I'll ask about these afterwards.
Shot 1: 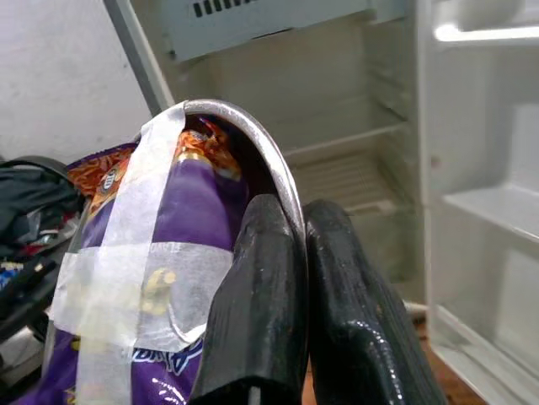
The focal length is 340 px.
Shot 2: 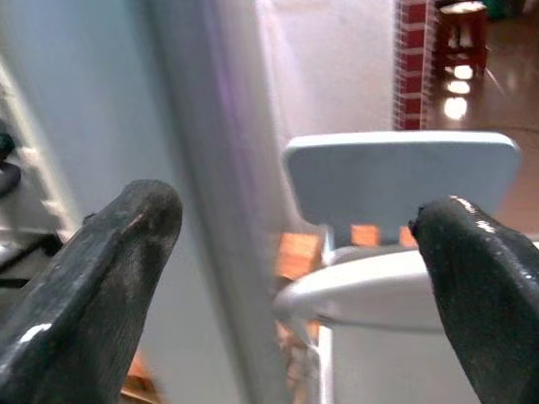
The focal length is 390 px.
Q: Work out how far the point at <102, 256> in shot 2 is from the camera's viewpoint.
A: 6.6 cm.
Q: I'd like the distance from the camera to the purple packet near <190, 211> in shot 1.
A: 11.4 cm.
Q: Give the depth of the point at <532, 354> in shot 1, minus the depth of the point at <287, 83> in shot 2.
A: -50.4 cm.
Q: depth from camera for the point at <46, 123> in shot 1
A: 100.2 cm.
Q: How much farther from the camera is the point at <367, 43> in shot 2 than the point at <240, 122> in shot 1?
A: 74.0 cm.
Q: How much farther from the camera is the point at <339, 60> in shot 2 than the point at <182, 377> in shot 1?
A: 79.0 cm.
